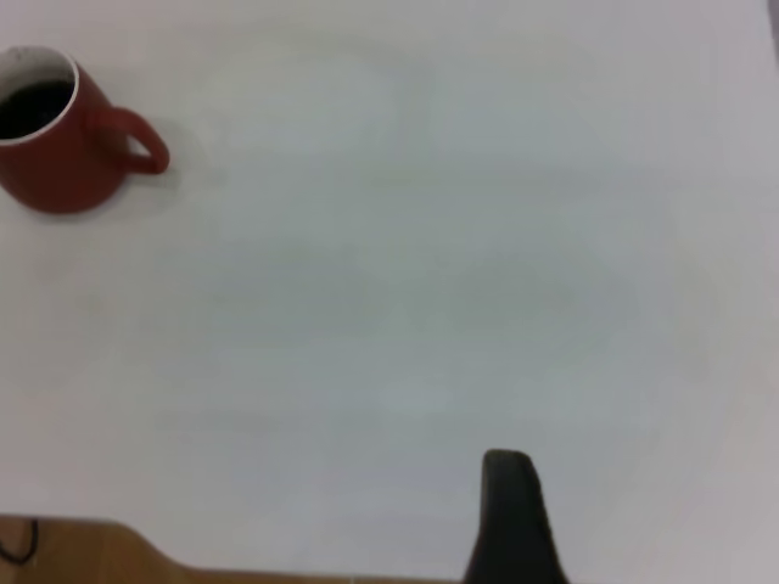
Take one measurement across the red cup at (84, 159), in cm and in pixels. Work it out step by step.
Real span ~ 9.7 cm
Opposite edges: (84, 72), (84, 209)
Apparent span = 209 - 72 = 137 px
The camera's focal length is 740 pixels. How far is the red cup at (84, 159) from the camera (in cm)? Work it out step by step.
Depth = focal length * real span / apparent span = 740 * 9.7 / 137 = 52.4 cm
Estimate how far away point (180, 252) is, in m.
0.523
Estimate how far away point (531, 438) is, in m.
0.466
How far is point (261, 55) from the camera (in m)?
0.589
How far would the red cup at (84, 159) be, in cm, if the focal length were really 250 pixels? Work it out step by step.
Depth = focal length * real span / apparent span = 250 * 9.7 / 137 = 17.7 cm
